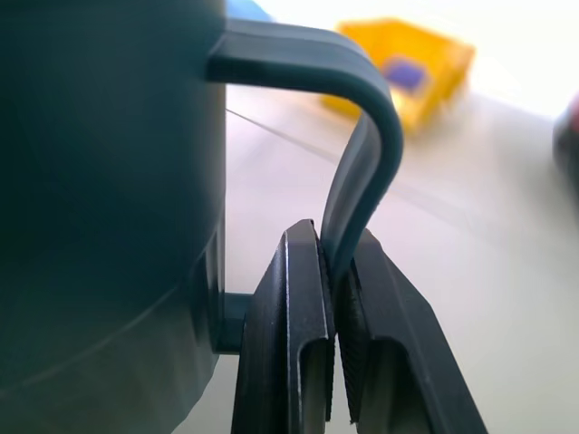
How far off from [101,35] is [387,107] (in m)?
0.041

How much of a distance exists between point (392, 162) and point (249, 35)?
0.100 feet

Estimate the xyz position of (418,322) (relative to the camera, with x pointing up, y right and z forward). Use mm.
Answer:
(-18, 22, 60)

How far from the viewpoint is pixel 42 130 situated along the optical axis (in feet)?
0.145

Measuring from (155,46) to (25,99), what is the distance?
0.057 feet

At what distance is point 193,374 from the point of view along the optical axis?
8.4 cm

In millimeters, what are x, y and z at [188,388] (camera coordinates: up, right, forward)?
(-41, -24, 85)

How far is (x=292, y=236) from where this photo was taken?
0.077 meters

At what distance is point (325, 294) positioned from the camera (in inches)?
2.50

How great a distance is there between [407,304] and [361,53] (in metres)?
0.044

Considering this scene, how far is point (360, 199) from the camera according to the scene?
6.1 centimetres

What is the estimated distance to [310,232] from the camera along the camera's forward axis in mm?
78

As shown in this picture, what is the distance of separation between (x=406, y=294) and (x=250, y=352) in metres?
0.029

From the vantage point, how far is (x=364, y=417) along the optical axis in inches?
2.53

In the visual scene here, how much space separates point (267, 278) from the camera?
0.070 m

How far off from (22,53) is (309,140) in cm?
29.1

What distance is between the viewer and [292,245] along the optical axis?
74 millimetres

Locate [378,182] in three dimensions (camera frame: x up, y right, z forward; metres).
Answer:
(0.006, 0.015, 0.059)
